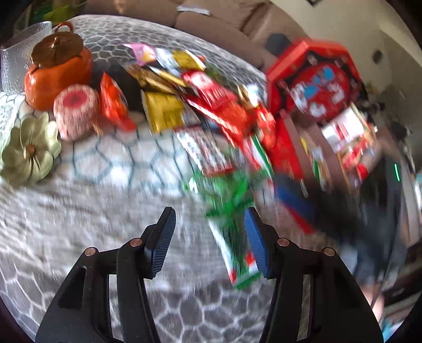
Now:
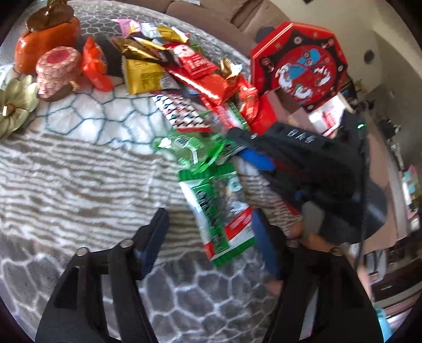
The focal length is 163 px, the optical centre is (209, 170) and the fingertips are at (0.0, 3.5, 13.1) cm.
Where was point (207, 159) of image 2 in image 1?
[232, 198]
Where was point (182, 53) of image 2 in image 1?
[201, 84]
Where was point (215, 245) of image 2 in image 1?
[237, 270]
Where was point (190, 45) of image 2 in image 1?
[208, 72]
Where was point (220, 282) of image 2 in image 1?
[239, 301]
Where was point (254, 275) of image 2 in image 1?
[267, 292]
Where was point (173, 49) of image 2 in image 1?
[192, 80]
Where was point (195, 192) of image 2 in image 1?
[220, 227]
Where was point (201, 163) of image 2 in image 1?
[226, 202]
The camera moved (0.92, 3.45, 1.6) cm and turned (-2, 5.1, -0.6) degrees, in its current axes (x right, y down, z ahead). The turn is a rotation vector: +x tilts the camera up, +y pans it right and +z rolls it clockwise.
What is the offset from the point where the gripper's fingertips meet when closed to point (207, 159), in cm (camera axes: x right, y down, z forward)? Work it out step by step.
In image 1: (232, 198)
Lens distortion: small
With the camera's turn undone = (232, 198) rotated by (2, -5.1, 0.6) degrees = (217, 192)
Parallax in y = 192 - 159 = 33 px
Pixels from centre = 192 - 170 = 22 px
Depth = (focal length * move down - pixels from centre * move ahead) / parallax = (163 * 3.45 - 22 * 1.6) / 33 = (562.35 - 35.2) / 33 = 527.15 / 33 = 16.0 cm
Right of the camera = (x - centre x) * depth / focal length = (207 - 209) * 16.0 / 163 = -0.2 cm
Down from the camera = (y - centre y) * depth / focal length = (159 - 170) * 16.0 / 163 = -1.1 cm
From the fingertips = (right, down, depth) - fingertips = (-0.2, -1.1, 16.0) - (0.0, 3.5, 13.1) = (-0.2, -4.6, 2.9) cm
If I closed now, would that point be between the fingertips? no
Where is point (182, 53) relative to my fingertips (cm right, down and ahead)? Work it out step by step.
In image 1: (201, 84)
Lens distortion: too large to triangulate
Estimated depth: about 17.7 cm
Right of the camera: about -3.6 cm
Down from the camera: about -15.8 cm
From the fingertips = (right, down, depth) - fingertips = (-3.6, -15.8, 17.7) - (0.0, 3.5, 13.1) = (-3.6, -19.3, 4.6) cm
If I closed now, would that point be between the fingertips? no
